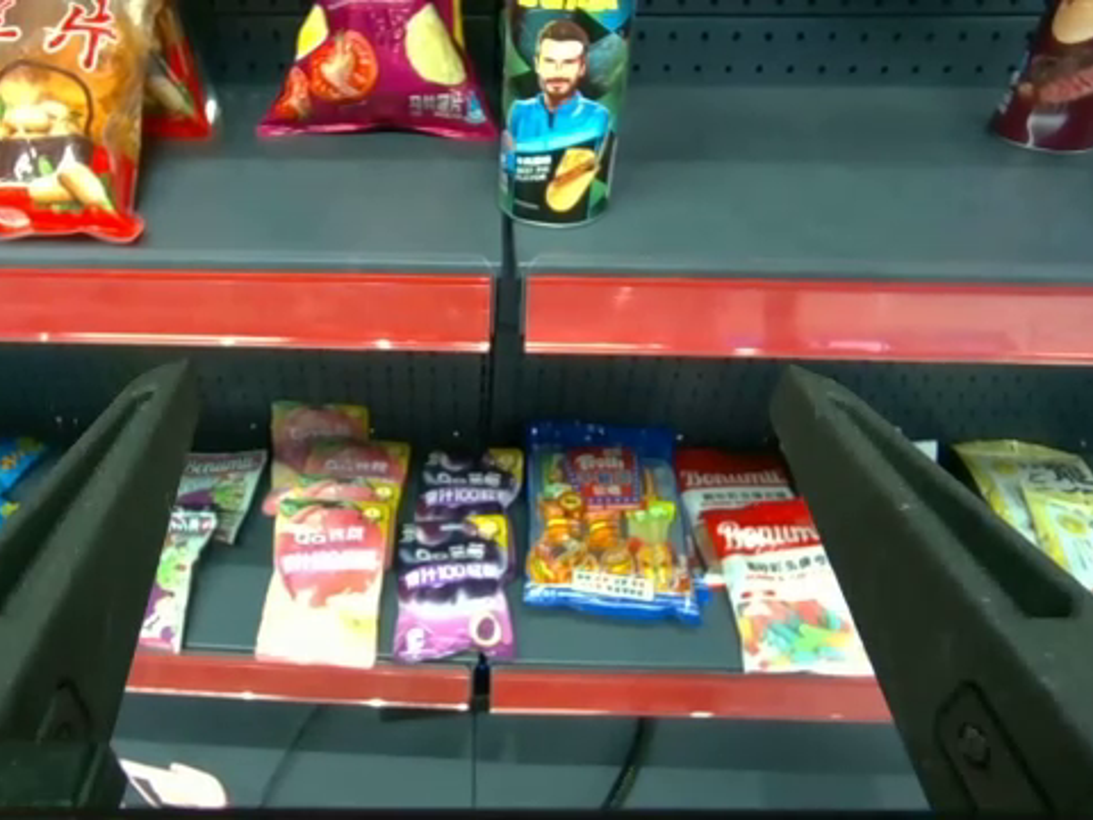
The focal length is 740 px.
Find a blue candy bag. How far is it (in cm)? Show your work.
Pixel: (611, 525)
Edge pixels: (530, 521), (678, 523)
Size in pixels = √((678 − 530)² + (523 − 521)²) = 148 px
Real size ≈ 14.9 cm
Distance from the camera = focal length × real size ÷ size in pixels = 740 × 14.9 ÷ 148 = 74.5 cm
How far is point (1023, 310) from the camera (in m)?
0.380
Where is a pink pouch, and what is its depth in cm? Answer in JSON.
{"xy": [322, 579], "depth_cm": 70.6}
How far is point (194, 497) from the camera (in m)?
0.794
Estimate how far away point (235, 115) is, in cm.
56.7
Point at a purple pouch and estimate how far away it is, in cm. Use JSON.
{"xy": [454, 579], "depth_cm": 71.6}
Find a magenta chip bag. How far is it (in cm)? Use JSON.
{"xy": [385, 53], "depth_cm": 49.0}
